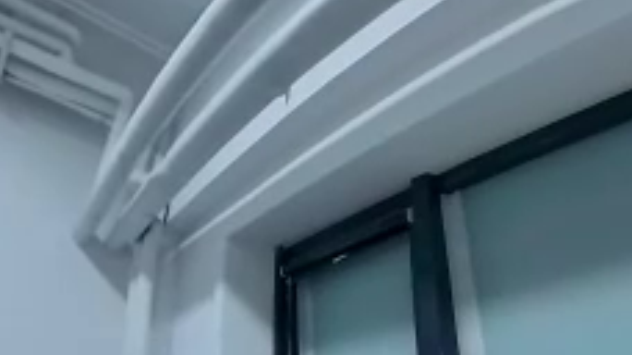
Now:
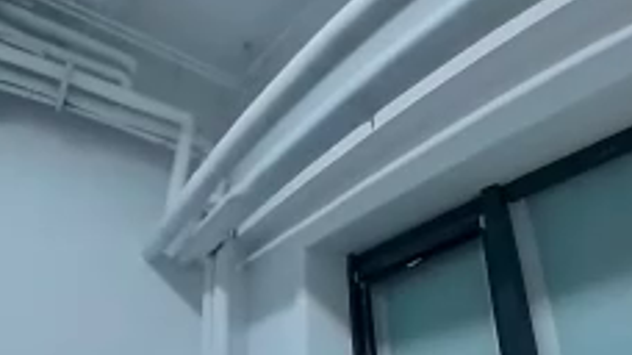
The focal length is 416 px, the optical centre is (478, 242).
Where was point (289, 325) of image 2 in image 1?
[207, 321]
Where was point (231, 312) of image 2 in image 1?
[154, 303]
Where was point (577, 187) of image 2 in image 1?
[518, 179]
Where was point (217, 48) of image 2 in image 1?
[168, 24]
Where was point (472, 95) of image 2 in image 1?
[401, 69]
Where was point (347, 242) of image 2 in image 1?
[275, 232]
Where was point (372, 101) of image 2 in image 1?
[290, 67]
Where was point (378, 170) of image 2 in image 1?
[304, 153]
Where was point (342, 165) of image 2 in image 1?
[265, 145]
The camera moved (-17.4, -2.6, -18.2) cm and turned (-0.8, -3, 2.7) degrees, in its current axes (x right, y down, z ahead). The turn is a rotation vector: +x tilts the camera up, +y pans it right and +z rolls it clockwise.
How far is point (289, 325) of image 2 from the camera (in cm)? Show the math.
Match in image 1: (207, 321)
Lens distortion: too large to triangulate
Estimated depth ≈ 187.6 cm
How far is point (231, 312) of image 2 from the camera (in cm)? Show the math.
Match in image 1: (154, 303)
Lens distortion: too large to triangulate
Estimated depth ≈ 210.7 cm
